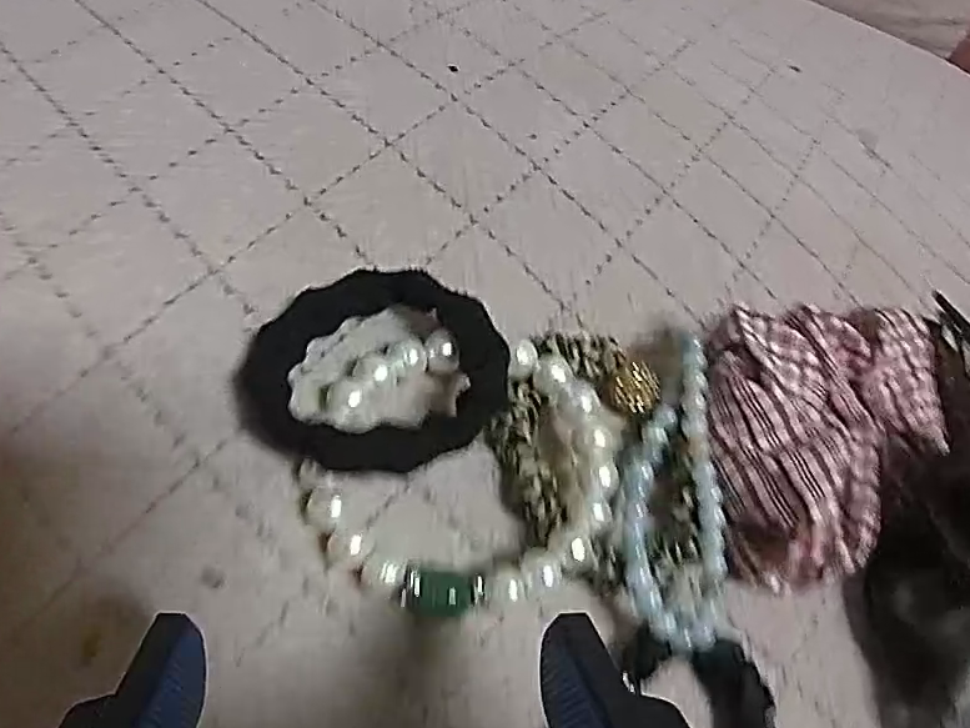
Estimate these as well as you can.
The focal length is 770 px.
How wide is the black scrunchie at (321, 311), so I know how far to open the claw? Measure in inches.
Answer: I'd estimate 2.3 in.
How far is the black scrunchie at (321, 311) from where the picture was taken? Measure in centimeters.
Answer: About 17.6 cm.
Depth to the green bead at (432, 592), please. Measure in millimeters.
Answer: Looks like 152 mm.
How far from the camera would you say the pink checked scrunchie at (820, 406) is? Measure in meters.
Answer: Somewhere near 0.166 m.
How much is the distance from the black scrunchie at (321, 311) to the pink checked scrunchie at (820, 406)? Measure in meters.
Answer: Around 0.124 m.
